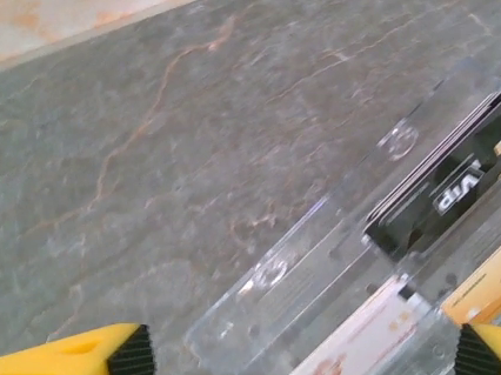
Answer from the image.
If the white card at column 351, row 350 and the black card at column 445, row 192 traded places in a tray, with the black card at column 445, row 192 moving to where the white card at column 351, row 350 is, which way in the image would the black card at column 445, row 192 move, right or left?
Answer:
left
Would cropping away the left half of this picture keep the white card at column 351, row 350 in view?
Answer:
yes
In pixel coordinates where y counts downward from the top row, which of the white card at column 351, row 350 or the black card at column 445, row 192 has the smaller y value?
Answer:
the black card
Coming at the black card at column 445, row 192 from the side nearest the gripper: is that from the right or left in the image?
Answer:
left
